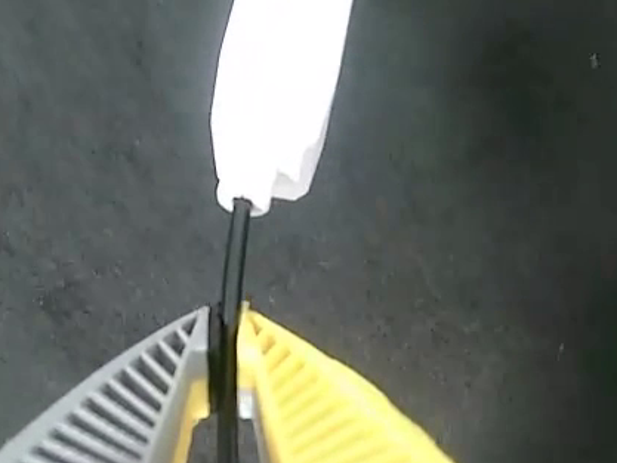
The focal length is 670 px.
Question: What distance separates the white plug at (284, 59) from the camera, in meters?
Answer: 0.126 m

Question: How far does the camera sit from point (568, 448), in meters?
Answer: 0.257 m

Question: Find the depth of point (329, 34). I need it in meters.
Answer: 0.129 m

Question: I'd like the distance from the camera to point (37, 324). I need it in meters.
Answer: 0.256 m

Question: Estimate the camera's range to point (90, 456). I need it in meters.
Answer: 0.089 m

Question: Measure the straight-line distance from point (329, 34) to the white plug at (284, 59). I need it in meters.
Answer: 0.010 m

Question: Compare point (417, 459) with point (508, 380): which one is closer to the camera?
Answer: point (417, 459)

